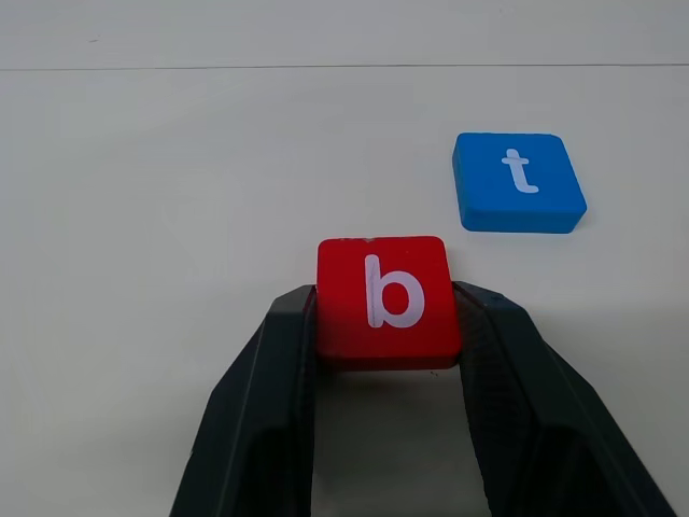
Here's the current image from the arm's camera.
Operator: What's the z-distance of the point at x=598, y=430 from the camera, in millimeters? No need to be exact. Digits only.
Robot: 59
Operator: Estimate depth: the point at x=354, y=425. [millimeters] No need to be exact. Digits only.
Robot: 88
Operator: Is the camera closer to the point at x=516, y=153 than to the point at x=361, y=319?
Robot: Nope.
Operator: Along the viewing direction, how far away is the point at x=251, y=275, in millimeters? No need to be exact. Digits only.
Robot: 113
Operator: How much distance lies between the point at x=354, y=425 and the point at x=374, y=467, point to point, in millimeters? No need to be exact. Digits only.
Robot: 9
